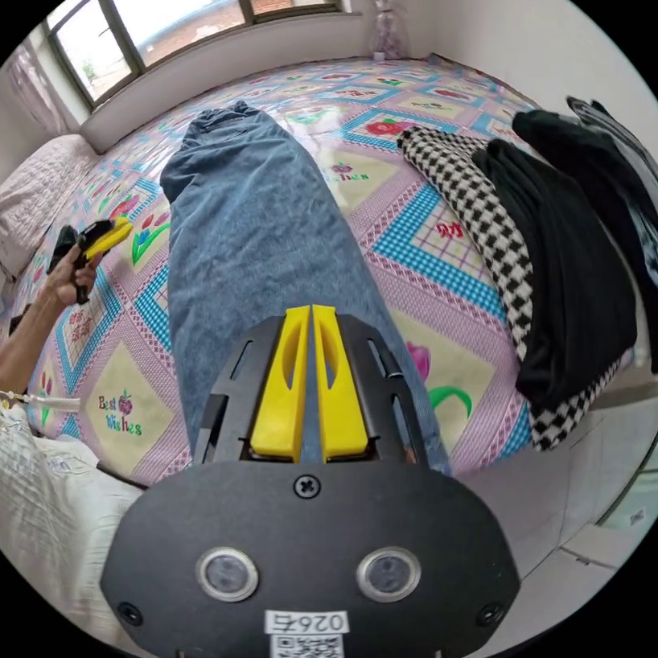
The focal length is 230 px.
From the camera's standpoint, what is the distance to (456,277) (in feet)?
0.849

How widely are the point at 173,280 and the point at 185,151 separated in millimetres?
380

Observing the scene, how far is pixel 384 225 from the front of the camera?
0.964 ft

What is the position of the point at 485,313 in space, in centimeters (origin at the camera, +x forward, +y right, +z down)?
(24.1, 19.1, -1.7)

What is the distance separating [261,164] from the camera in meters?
0.345

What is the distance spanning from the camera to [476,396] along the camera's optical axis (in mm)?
214

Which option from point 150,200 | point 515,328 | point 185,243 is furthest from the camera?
point 150,200

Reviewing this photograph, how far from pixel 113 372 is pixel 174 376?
0.149 meters

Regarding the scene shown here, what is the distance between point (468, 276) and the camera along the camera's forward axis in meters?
0.258

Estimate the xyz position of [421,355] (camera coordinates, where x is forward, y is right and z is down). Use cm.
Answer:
(23.5, 10.1, 2.9)

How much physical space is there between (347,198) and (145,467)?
1.635 feet

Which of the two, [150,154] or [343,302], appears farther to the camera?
[150,154]

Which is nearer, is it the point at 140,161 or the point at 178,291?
the point at 178,291

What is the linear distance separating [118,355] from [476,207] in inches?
22.34

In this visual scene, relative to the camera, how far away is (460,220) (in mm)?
271

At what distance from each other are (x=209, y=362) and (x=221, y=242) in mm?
174

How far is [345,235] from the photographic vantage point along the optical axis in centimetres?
27.9

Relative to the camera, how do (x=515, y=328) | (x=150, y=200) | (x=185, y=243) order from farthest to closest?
1. (x=150, y=200)
2. (x=185, y=243)
3. (x=515, y=328)

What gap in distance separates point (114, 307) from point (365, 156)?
0.555 metres

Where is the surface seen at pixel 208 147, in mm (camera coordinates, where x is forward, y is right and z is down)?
(378, -276, -422)

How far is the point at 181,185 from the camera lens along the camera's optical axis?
0.355 meters

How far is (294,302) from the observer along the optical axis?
25.6 centimetres

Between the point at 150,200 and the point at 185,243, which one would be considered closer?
the point at 185,243
